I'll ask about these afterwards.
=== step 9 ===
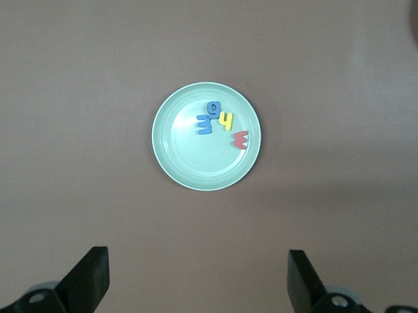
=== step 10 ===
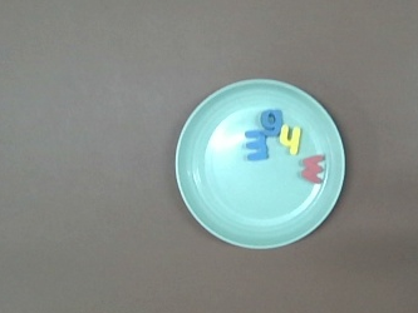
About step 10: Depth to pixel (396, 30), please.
56.8 centimeters
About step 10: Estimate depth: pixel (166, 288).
62.1 centimeters
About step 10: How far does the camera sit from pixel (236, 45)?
59.9 centimeters
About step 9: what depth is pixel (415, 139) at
56.7 centimeters
